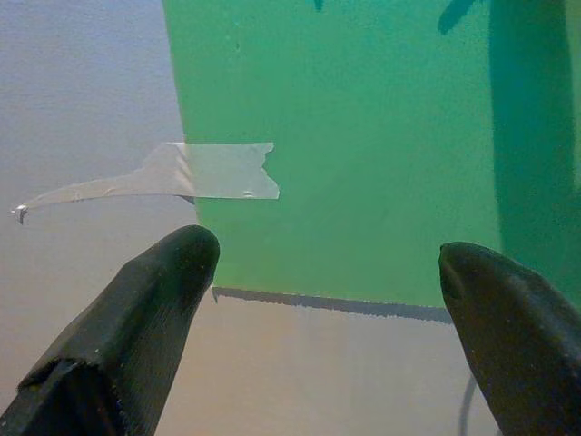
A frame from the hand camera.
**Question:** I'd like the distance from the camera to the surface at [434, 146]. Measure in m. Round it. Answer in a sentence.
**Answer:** Seen from the camera, the surface at [434, 146] lies at a depth of 0.23 m.

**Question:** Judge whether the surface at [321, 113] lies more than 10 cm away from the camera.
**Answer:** Yes

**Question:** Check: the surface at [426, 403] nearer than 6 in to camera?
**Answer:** No

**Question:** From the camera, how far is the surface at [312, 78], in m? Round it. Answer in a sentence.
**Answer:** The surface at [312, 78] appears at a camera distance of 0.23 m.

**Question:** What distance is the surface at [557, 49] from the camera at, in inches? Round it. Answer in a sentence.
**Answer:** The depth of the surface at [557, 49] is 8 in.

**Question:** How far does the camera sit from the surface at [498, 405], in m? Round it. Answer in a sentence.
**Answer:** Seen from the camera, the surface at [498, 405] lies at a depth of 0.07 m.

